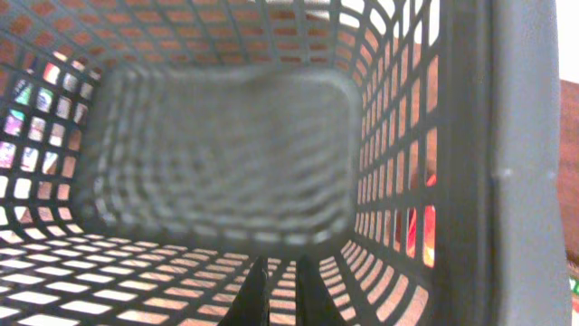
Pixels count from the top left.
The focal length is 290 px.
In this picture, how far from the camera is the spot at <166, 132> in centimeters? 38.3
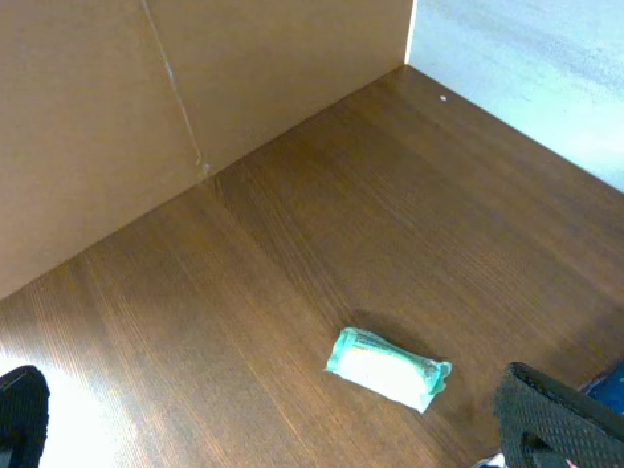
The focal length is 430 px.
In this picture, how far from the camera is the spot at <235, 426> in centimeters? 45.0
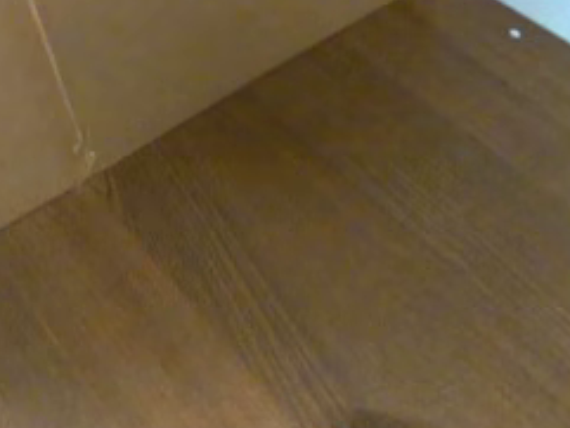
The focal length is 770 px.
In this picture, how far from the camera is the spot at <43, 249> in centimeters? 61.2
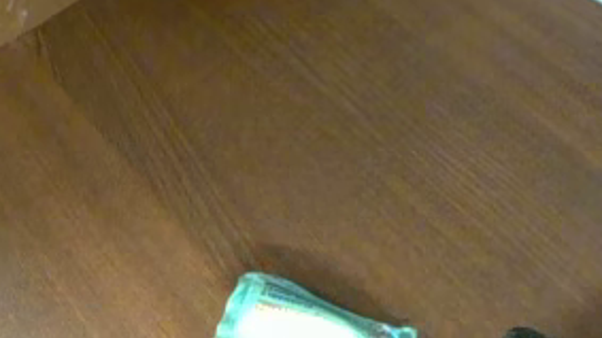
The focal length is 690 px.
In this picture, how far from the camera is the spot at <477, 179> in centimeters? 57.0
